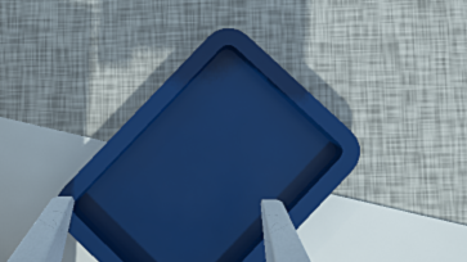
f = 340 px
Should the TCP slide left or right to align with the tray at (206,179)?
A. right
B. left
A.
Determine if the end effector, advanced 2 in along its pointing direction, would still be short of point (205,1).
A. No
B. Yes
B.
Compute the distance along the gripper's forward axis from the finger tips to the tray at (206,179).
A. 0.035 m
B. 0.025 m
A.
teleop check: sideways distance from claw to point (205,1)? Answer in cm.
1.3 cm right
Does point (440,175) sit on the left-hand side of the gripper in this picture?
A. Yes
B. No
B.
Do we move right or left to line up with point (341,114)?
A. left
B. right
B.
